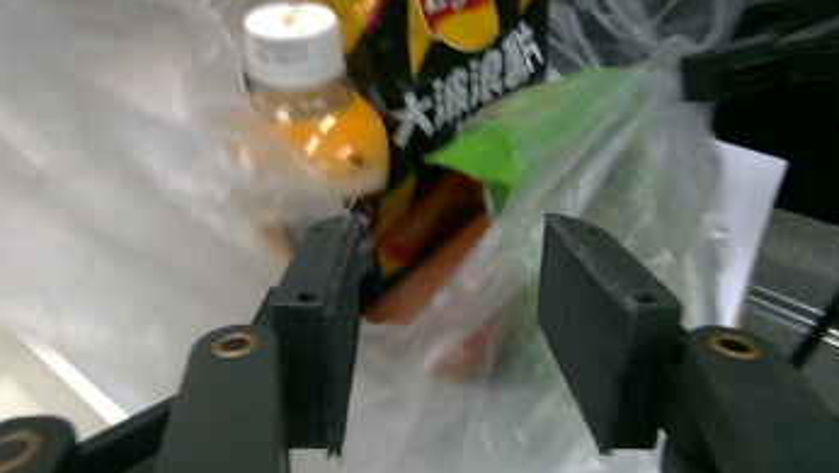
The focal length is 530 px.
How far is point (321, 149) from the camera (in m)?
0.174
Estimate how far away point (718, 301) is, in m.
0.286
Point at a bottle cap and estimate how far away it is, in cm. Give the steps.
Pixel: (294, 35)
Edges: (246, 44), (340, 44)
Size in the image = 340 - 246 = 94 px
Actual size: about 2.9 cm
Depth = focal length * actual size / size in the image = 530 * 2.9 / 94 = 16.4 cm
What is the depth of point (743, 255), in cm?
31.2
